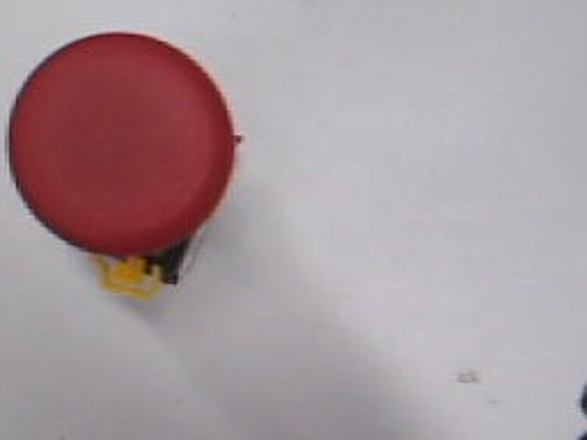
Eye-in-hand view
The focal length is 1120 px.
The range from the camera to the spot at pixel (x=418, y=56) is 26.8 cm.
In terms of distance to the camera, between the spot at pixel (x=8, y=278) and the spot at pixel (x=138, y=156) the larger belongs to the spot at pixel (x=8, y=278).
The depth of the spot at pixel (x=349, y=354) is 26.0 cm.
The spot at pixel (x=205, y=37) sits 26.6 cm from the camera.
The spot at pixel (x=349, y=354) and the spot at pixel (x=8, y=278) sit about 8.1 cm from each other.
